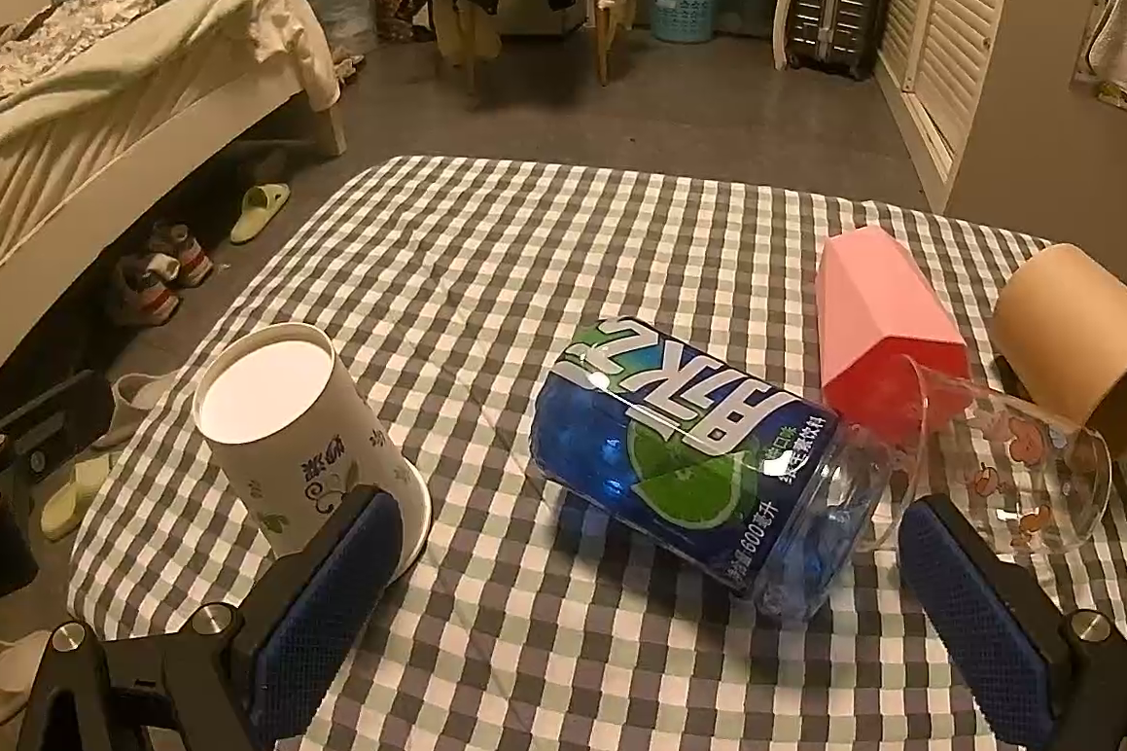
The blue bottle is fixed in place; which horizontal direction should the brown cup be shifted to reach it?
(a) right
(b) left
b

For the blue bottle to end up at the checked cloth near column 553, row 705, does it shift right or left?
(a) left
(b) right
a

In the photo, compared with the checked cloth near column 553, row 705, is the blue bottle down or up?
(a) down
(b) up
b

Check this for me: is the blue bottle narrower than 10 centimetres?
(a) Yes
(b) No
a

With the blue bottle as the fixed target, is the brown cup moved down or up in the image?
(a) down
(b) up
a

